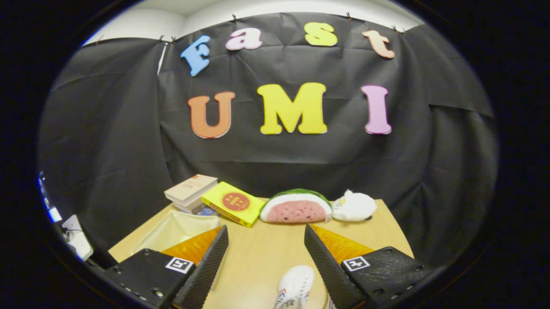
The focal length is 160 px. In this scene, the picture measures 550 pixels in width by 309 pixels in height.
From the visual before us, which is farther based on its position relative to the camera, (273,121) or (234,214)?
(273,121)

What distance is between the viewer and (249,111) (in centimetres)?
85.3

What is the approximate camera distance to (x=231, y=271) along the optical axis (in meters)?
0.34

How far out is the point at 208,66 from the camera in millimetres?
834

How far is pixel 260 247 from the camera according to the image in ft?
1.51

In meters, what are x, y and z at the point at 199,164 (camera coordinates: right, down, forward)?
(-0.512, 0.077, 0.977)

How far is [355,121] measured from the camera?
2.436 ft

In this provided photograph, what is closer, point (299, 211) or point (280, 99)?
point (299, 211)

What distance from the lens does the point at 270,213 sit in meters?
0.59

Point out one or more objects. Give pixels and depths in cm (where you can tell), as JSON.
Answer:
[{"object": "white plush", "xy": [355, 205], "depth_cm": 53.3}, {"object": "yellow book", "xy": [234, 203], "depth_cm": 64.8}, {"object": "pale translucent storage box", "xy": [173, 228], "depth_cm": 40.1}, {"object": "small white shoe", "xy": [294, 289]}, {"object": "watermelon-slice plush", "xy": [297, 206], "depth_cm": 57.6}, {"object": "wooden table", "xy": [256, 266], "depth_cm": 36.4}]

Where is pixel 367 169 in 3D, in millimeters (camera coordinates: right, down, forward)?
(534, 95, 786)

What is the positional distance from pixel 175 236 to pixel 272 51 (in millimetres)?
1157

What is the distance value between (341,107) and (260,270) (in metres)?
0.90

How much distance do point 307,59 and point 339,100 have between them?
33.4 cm

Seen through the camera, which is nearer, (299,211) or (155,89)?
(299,211)

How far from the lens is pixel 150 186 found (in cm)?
84.2

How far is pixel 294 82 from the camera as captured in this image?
76.7 cm

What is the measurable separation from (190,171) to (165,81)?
2.779 ft
